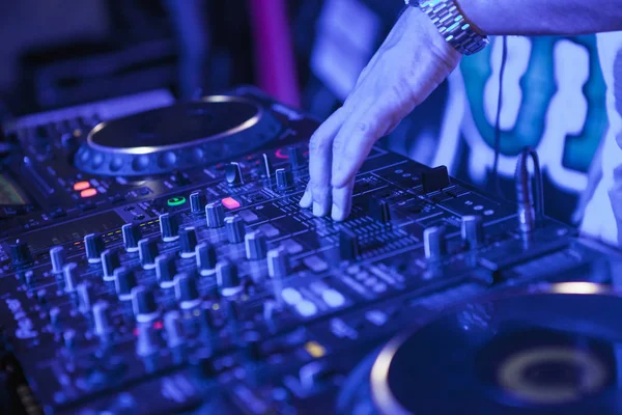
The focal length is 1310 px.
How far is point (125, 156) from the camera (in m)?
1.045
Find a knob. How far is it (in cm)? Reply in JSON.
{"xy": [102, 320], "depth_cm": 76.2}
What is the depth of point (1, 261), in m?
0.895
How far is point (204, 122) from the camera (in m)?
1.108
